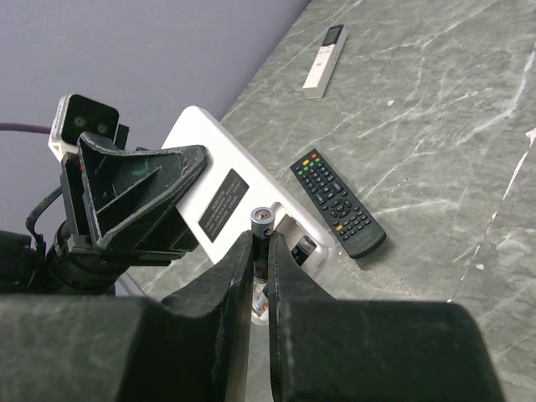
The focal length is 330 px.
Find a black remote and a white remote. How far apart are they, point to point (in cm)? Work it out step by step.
Black remote: pixel (353, 224), depth ≈ 37.7 cm
White remote: pixel (322, 67), depth ≈ 55.1 cm
Gap in the image plane ≈ 25.0 cm
Depth gap = 55.1 - 37.7 = 17.4 cm
Distance = sqrt(gap in the image plane^2 + depth gap^2) = sqrt(25.0^2 + 17.4^2) = 30.5 cm
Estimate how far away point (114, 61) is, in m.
0.540
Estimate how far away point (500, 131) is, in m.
0.370
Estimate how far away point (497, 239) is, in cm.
31.7
